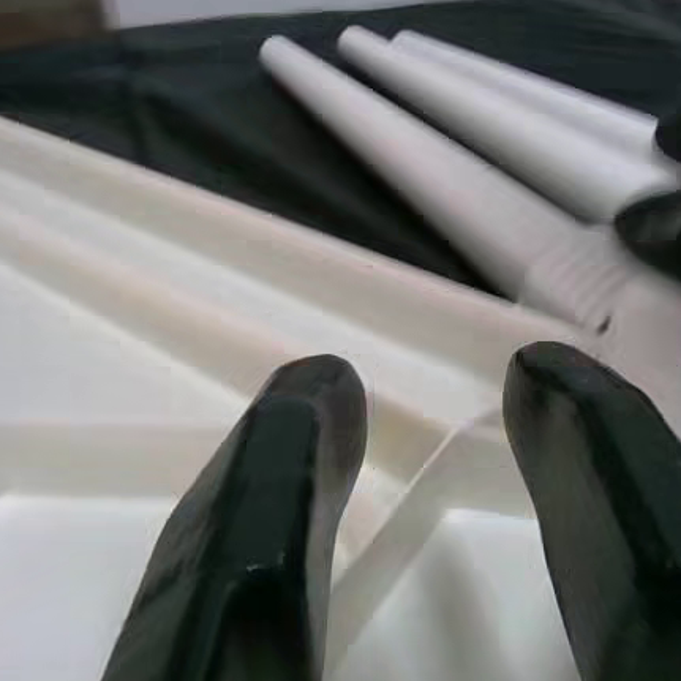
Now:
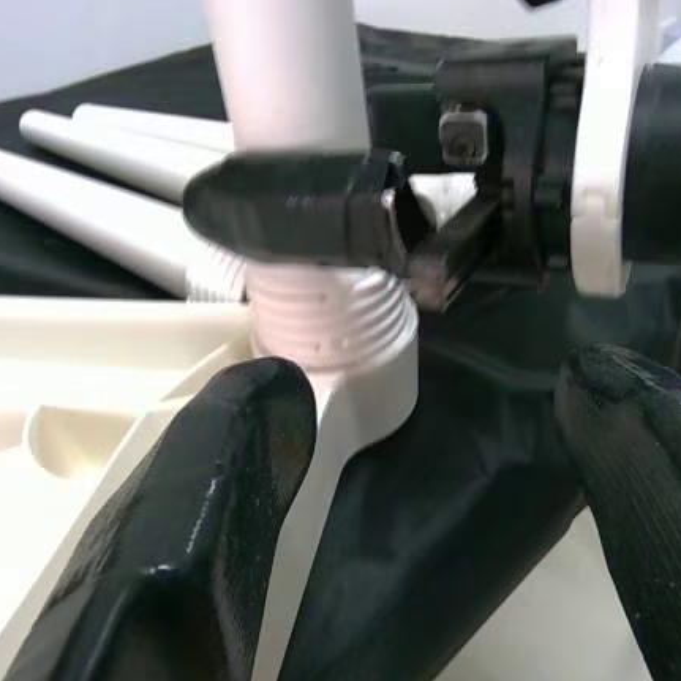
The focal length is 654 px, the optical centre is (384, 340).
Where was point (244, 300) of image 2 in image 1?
[601, 330]
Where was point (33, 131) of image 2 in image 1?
[354, 48]
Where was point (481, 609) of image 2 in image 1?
out of view
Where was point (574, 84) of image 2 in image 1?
out of view
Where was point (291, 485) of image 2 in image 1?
on the gripper
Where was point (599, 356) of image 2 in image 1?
on the gripper
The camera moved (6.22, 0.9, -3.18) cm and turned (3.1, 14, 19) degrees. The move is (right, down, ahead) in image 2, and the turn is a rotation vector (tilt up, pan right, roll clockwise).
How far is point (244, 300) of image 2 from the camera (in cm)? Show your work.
In image 1: (601, 330)
Lens distortion: small
Without the rotation = (601, 330) rotated by (-3.1, -14, -19) degrees = (428, 323)
Disparity in x = 428 − 244 = 184 px
Pixels from centre = 428 − 384 = 44 px
Depth = (focal length × move right − pixels from centre × move ahead) / disparity = (654 × 6.22 − 44 × (-3.18)) / 184 = (4067.88 − (-139.92)) / 184 = 4207.8 / 184 = 22.9 cm
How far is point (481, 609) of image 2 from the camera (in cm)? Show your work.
In image 1: out of view, so can't triangulate
Depth ≈ 21.6 cm
